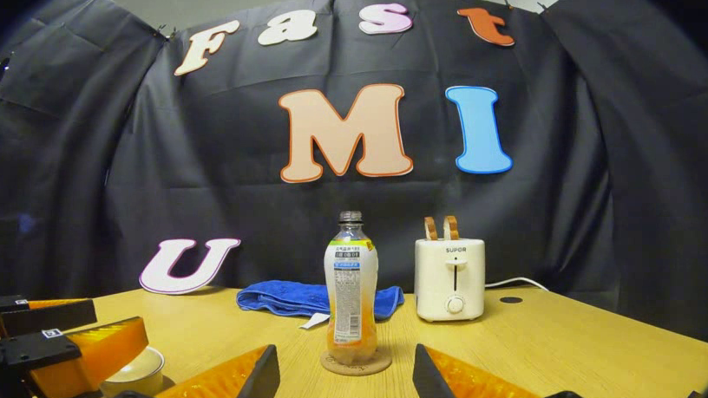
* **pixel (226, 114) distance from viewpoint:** 85 cm.
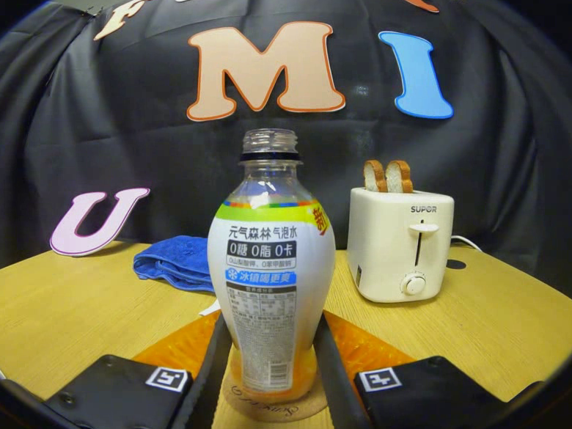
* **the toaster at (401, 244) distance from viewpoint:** 27 cm.
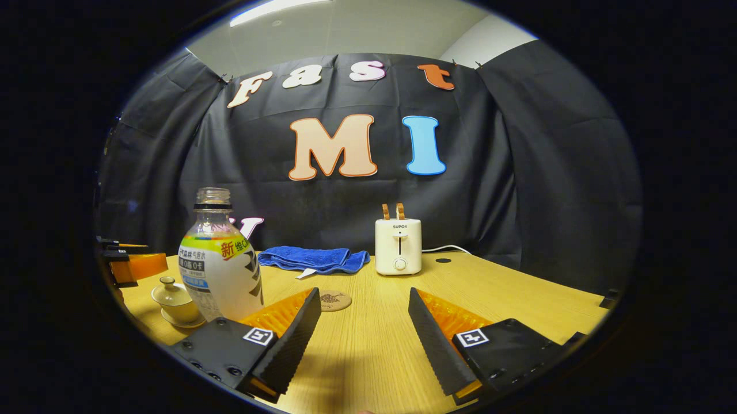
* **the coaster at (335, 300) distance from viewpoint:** 32 cm.
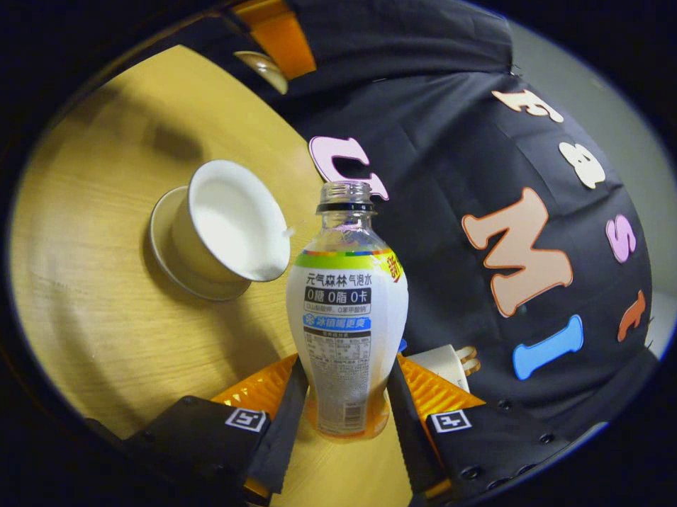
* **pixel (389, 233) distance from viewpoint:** 79 cm.
